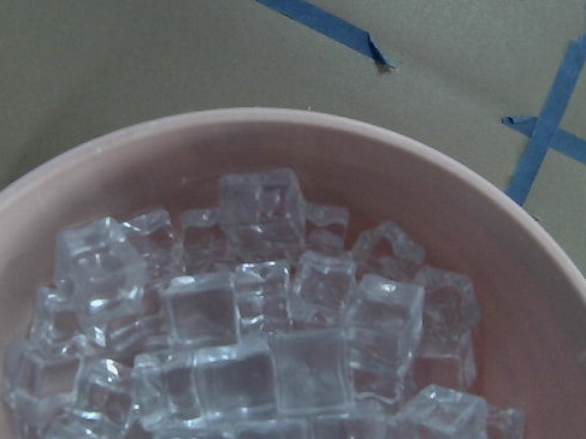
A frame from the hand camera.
**Question:** How much distance separates the camera from pixel (137, 372) (cm)? Just the number.
**Answer:** 16.8

**Question:** Given pixel (123, 51) and pixel (286, 327), return the one farther from the camera.
**Answer:** pixel (123, 51)

**Question:** What is the true 3D distance from pixel (123, 51) to pixel (264, 174) (cm)? Just the number.
**Answer:** 10.8

**Question:** How far into the scene is pixel (247, 360), counting from the camera (cm)? Just the number.
**Answer:** 17.0

**Question:** what depth is pixel (499, 420) at
(Unit: cm) Just the number.
**Answer:** 18.1

